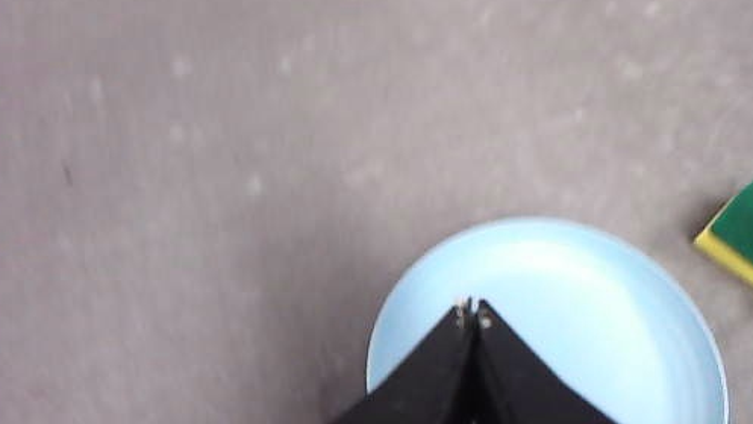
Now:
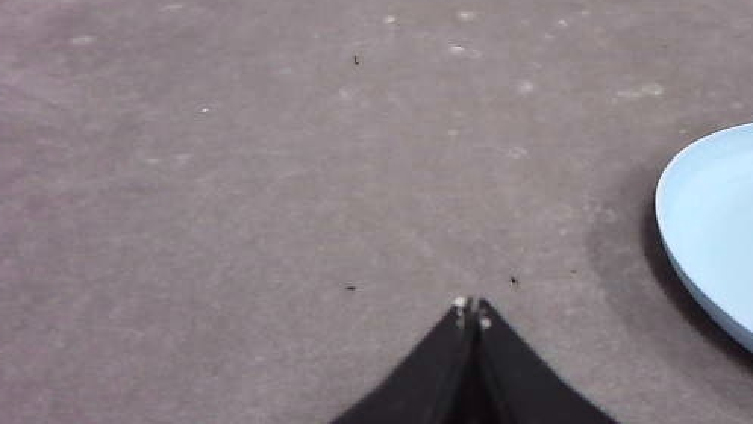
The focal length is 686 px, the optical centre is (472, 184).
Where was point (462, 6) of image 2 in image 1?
[176, 50]
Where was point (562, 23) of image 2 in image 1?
[286, 65]
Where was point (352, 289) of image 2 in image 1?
out of view
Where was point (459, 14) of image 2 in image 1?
[174, 65]
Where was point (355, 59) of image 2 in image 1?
[66, 172]
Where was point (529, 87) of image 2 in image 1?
[257, 183]
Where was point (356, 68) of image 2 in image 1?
[70, 188]
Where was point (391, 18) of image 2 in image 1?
[97, 88]
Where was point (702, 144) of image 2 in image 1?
[407, 278]
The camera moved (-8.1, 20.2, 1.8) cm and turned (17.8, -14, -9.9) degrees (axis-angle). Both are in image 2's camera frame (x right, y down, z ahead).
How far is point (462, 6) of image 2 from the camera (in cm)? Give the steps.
In image 1: (176, 50)
Lens distortion: small
With the camera's turn undone = (176, 50) rotated by (-17.8, 14, 9.9) degrees = (370, 236)
Shift in y = 236 - 6 = 230 px
Pixels from centre = 236 - 184 = 52 px
Depth = (focal length × move down - pixels from centre × move ahead) / shift = (686 × 20.2 - 52 × 1.8) / 230 = (13857.2 - 93.6) / 230 = 13763.6 / 230 = 59.8 cm
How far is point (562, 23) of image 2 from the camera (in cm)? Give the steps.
In image 1: (286, 65)
Lens distortion: small
With the camera's turn undone = (286, 65) rotated by (-17.8, 14, 9.9) degrees = (463, 266)
Shift in y = 266 - 23 = 243 px
Pixels from centre = 266 - 184 = 82 px
Depth = (focal length × move down - pixels from centre × move ahead) / shift = (686 × 20.2 - 82 × 1.8) / 243 = (13857.2 - 147.6) / 243 = 13709.6 / 243 = 56.4 cm
